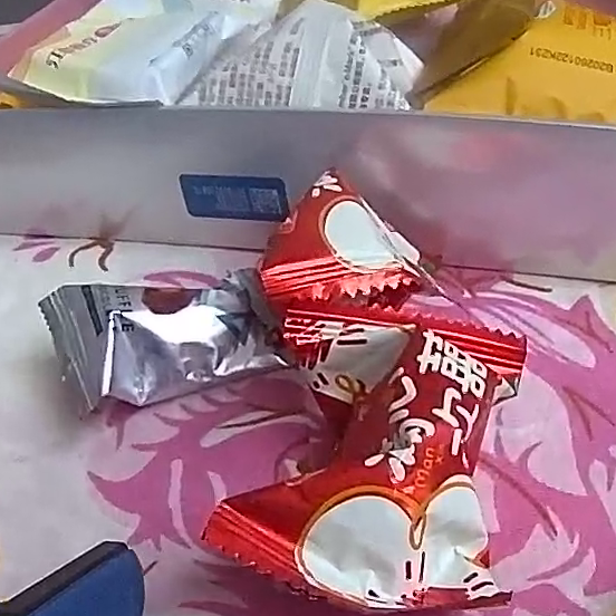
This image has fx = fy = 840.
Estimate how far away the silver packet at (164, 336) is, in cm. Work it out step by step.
Actual size ≈ 2.6 cm
Edges: (152, 287), (179, 396)
Apparent size = sqrt((179 - 152)^2 + (396 - 287)^2) = 112 px
Depth = focal length * actual size / apparent size = 840 * 2.6 / 112 = 19.5 cm
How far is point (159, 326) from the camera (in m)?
0.184
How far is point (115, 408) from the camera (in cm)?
19.0
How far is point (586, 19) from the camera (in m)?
0.238
